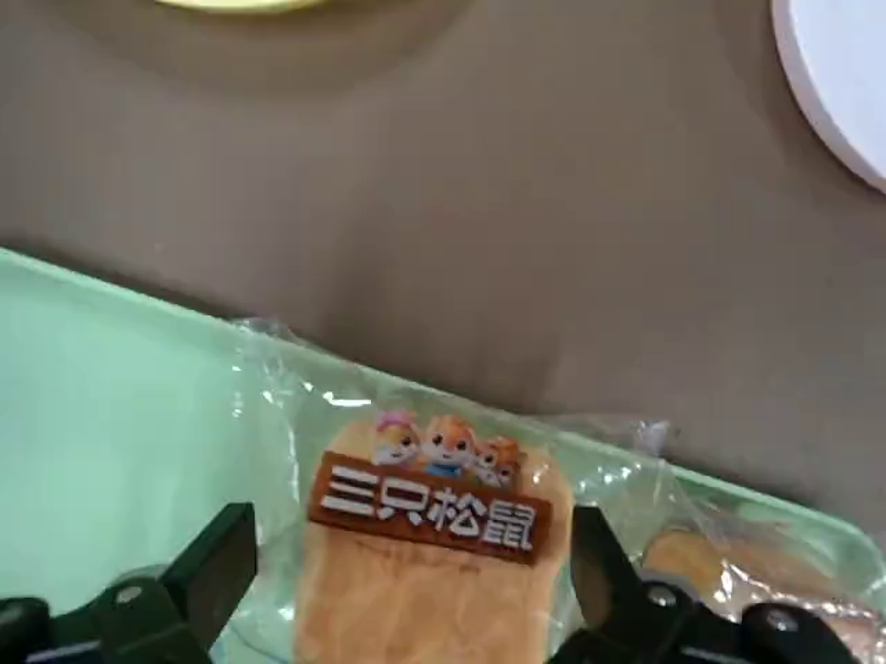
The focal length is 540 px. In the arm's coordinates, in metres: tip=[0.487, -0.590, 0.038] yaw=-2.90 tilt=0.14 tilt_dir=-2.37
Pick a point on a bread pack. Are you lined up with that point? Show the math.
Bread pack: at (431, 583)
Where the gripper would land: (417, 513)
Gap right in the picture: about 0.004 m
Gap up in the picture: about -0.016 m
Picture right, in the arm's axes = (cos(yaw), sin(yaw)) = (cos(-2.90), sin(-2.90)) = (-0.971, -0.239)
Picture up, in the arm's axes = (-sin(yaw), cos(yaw)) = (0.239, -0.971)
Move = gap right * picture right + gap up * picture up = 0.004 * (-0.971, -0.239) + (-0.016) * (0.239, -0.971) = (-0.008, 0.015) m
Goal = tip + move = (0.487, -0.590) + (-0.008, 0.015) = (0.479, -0.575) m
Length of the move = sqrt((-0.008)^2 + 0.015^2) = 0.017 m
Lined up (within 0.02 m)? 0.017 < 0.02, so yes
